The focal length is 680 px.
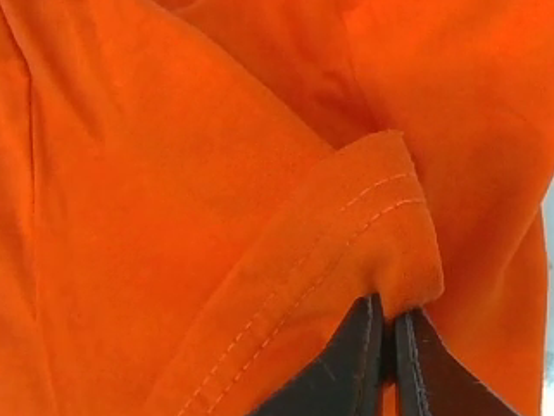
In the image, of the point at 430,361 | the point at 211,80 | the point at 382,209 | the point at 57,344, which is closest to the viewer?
the point at 430,361

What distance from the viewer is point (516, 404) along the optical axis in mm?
189

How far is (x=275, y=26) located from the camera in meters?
0.20

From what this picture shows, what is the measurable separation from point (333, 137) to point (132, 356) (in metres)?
0.09

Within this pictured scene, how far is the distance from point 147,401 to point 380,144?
10.3cm

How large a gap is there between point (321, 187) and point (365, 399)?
96mm

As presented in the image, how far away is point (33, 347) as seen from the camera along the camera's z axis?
21.3 cm

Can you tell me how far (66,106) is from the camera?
20.1cm

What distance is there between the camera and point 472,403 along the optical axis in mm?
84

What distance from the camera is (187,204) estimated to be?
20.0 cm

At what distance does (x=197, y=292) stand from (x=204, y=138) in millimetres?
45

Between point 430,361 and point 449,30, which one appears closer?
point 430,361

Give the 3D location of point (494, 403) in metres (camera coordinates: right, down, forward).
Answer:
(0.028, 0.025, 0.084)

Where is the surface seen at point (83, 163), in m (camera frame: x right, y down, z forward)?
(-0.054, -0.012, 0.204)

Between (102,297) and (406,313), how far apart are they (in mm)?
109

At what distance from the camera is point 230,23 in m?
0.20

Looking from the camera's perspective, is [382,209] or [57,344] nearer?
[382,209]

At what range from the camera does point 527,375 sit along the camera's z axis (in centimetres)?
18.8

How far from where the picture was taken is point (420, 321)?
0.405 feet

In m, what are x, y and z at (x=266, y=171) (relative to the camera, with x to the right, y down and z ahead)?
(-0.002, -0.010, 0.192)

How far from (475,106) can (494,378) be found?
0.256ft

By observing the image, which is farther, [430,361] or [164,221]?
[164,221]

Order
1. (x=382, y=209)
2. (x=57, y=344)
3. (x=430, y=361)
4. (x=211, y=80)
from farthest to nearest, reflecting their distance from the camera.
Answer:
(x=57, y=344) → (x=211, y=80) → (x=382, y=209) → (x=430, y=361)
